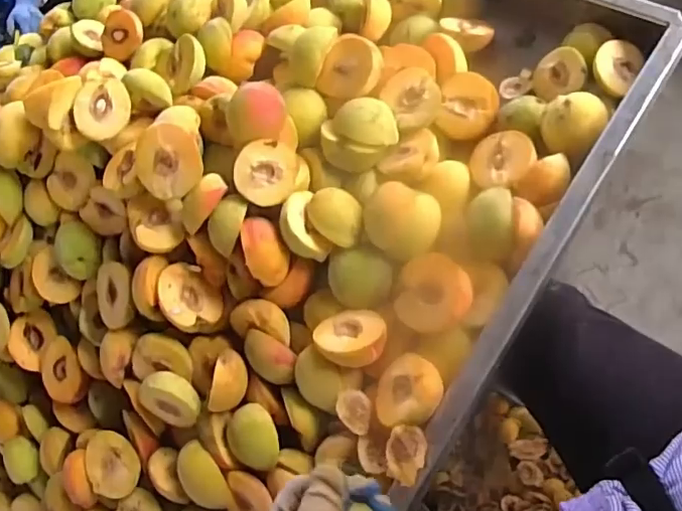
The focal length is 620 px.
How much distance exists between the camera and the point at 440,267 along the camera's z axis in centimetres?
49.9

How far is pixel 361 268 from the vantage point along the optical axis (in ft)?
1.738

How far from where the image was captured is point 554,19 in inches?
23.17

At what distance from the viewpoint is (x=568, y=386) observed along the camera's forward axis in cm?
51.5

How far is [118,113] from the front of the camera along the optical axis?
557 millimetres
